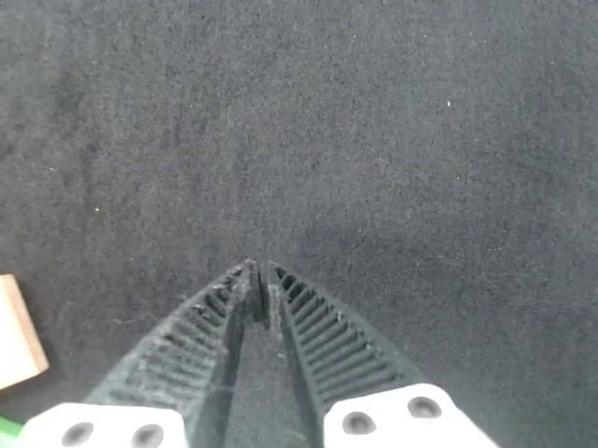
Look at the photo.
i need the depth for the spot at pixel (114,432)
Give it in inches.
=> 2.8
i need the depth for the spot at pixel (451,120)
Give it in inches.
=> 6.8
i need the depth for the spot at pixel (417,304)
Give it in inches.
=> 6.6
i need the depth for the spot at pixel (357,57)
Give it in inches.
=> 6.7
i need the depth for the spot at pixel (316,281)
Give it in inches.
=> 6.5
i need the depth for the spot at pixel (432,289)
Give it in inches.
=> 6.6
